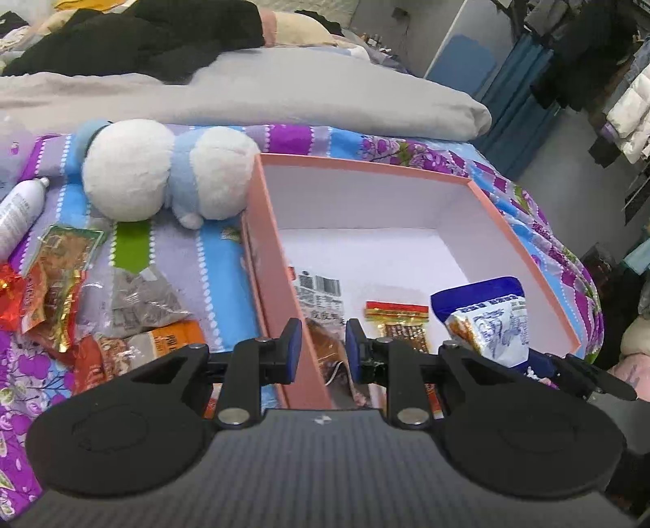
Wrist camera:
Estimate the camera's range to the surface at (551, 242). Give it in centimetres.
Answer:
63.6 cm
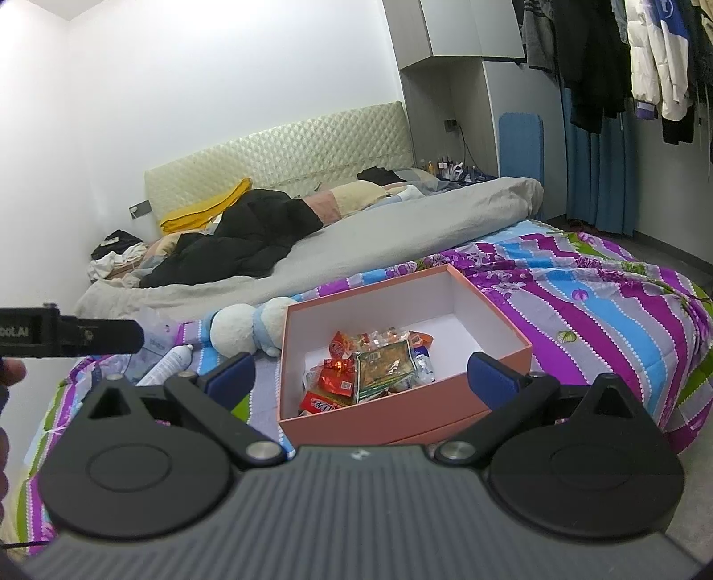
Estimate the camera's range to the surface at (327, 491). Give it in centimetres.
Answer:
4.6 cm
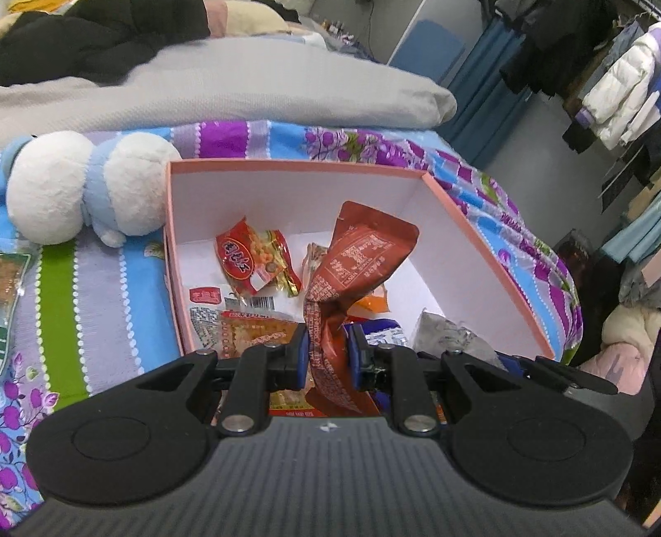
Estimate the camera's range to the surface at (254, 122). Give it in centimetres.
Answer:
44.2 cm
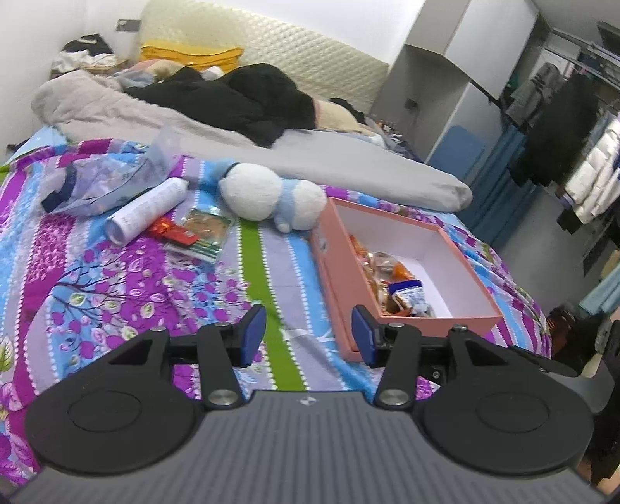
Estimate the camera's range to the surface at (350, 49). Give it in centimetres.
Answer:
176.4 cm
